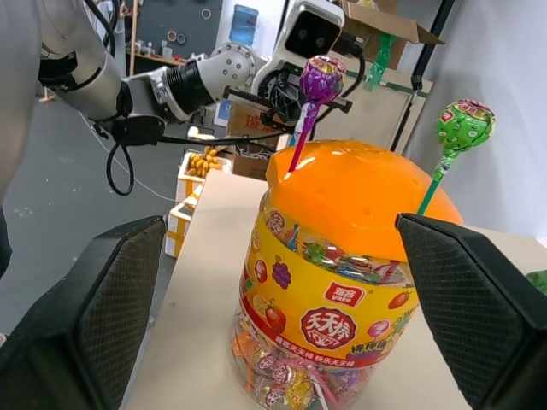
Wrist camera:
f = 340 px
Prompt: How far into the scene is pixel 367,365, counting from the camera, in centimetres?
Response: Looks like 24.4 cm.

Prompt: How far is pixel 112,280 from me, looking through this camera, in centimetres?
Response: About 6.7 cm from the camera.

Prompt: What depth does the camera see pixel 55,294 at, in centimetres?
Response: Roughly 6.1 cm from the viewpoint.

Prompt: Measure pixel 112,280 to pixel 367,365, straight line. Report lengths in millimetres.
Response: Roughly 229 mm in a straight line.

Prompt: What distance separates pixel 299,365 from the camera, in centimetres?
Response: Around 24.4 cm.

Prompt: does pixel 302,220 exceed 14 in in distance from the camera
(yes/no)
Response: no

